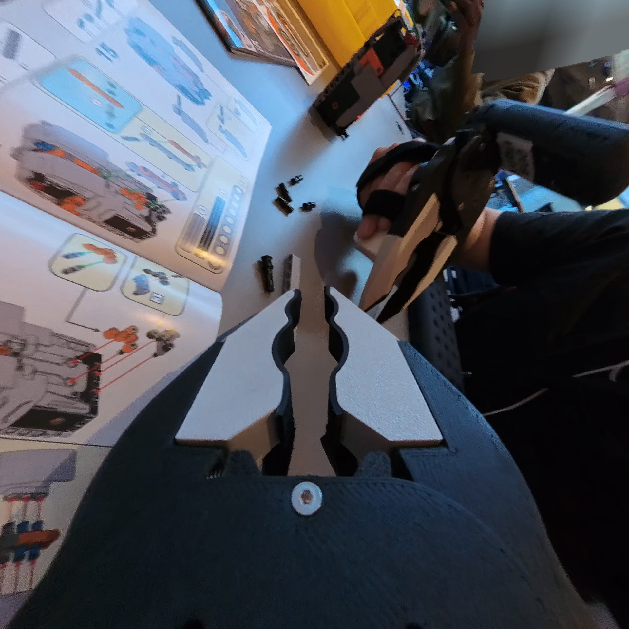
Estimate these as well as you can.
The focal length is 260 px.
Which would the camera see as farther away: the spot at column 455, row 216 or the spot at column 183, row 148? the spot at column 455, row 216
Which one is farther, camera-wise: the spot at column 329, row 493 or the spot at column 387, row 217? the spot at column 387, row 217
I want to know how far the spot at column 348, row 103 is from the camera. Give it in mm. 308 mm
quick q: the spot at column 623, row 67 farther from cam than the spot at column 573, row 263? yes
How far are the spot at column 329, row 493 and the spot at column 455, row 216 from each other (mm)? 235 mm
